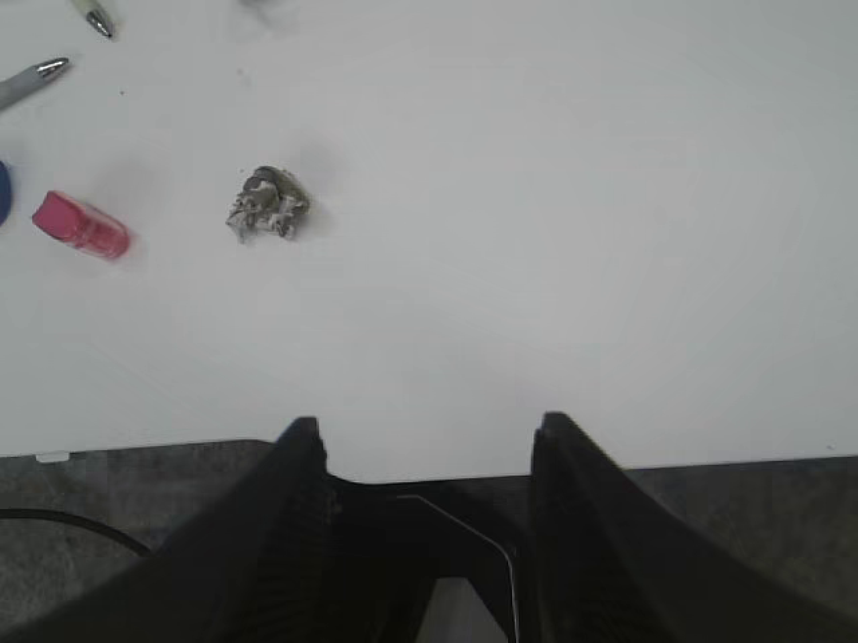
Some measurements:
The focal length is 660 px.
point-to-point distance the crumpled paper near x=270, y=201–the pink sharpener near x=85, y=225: 3.5 in
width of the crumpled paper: 1.4 in
